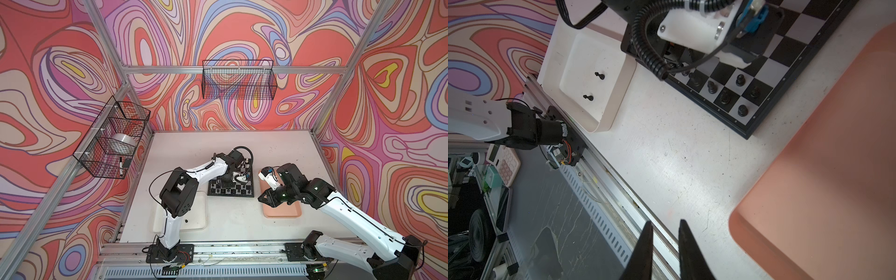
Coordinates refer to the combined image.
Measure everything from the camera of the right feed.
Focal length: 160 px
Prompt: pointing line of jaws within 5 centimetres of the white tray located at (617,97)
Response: No

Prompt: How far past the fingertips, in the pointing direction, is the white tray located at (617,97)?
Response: 276 millimetres

